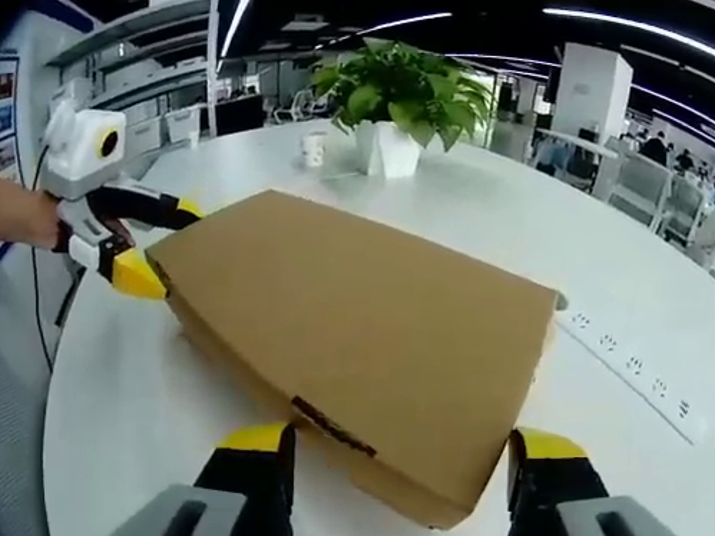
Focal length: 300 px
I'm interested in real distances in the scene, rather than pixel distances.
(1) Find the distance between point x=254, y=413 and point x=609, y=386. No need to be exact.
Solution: Approx. 31 cm.
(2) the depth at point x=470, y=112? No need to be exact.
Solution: Approx. 48 cm.
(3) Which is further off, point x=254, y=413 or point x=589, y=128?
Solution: Point x=589, y=128.
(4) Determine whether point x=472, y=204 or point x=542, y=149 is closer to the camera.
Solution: Point x=472, y=204.
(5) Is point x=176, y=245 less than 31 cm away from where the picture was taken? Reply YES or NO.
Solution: YES.
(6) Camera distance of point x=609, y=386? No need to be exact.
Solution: Approx. 19 cm.
